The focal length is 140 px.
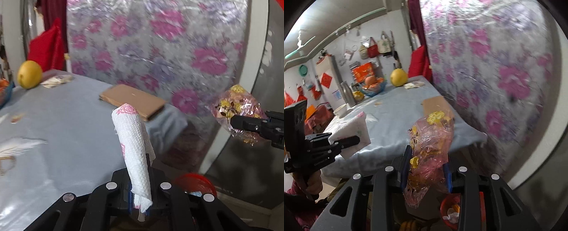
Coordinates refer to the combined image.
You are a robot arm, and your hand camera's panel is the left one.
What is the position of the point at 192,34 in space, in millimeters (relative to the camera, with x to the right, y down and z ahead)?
(151, -245, 347)

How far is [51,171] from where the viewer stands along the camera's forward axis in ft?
0.636

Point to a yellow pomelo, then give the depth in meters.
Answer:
(29, 74), 0.443 meters

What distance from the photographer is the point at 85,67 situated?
2.256 ft

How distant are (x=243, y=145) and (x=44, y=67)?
1324 millimetres

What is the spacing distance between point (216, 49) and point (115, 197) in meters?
0.420

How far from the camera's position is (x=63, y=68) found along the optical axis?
88.7 centimetres

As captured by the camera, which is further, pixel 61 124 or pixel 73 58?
pixel 73 58

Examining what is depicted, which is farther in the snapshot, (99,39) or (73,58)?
(73,58)

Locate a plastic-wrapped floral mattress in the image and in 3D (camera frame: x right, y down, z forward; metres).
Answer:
(161,36), at (0.066, -0.269, 0.412)

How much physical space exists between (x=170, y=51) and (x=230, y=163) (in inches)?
25.38

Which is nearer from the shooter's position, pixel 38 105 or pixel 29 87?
pixel 38 105

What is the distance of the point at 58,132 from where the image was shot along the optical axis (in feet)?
0.902

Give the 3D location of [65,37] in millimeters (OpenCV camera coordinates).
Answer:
(-441, -461, 626)

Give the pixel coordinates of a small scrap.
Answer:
[17,118]

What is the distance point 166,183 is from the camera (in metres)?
0.077

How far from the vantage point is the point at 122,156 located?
0.776ft

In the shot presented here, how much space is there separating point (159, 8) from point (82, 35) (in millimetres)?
421

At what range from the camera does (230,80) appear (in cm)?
34.8

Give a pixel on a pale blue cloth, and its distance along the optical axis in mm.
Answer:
(53, 124), 297 mm

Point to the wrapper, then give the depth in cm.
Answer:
[236,110], 15.3 cm

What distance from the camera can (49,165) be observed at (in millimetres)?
204

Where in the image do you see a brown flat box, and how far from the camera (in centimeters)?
(131, 99), 34.8 centimeters
